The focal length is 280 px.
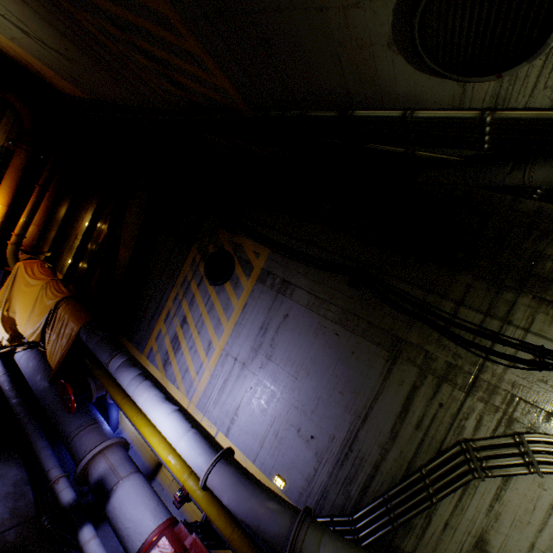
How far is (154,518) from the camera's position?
14.8 ft

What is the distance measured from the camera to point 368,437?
423 cm

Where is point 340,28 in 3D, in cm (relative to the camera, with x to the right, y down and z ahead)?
(48, -188, 210)

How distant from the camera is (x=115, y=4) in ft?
10.0

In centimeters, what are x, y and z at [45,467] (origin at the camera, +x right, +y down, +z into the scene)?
(-418, 346, 500)

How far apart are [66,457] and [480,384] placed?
7608 millimetres

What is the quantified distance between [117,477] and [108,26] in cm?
695

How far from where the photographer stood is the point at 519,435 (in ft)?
11.2

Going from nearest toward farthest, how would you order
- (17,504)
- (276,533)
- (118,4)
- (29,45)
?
1. (118,4)
2. (276,533)
3. (17,504)
4. (29,45)

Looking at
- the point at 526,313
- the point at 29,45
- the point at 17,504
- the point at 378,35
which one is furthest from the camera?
the point at 29,45

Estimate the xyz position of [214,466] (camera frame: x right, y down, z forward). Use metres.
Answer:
(-0.90, 2.75, 4.01)

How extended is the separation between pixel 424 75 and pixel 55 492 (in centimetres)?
765

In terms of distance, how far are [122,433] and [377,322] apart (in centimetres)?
639

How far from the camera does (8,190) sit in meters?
7.72

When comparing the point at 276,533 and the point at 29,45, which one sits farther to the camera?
the point at 29,45

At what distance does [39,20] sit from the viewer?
4.24 m

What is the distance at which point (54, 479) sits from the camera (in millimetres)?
4832

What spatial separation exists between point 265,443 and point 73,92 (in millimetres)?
9665

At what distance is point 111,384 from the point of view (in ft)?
18.2

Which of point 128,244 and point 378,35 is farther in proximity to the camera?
point 128,244

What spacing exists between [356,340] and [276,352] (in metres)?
1.50

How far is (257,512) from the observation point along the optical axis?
3578 millimetres

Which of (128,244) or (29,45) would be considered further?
(128,244)
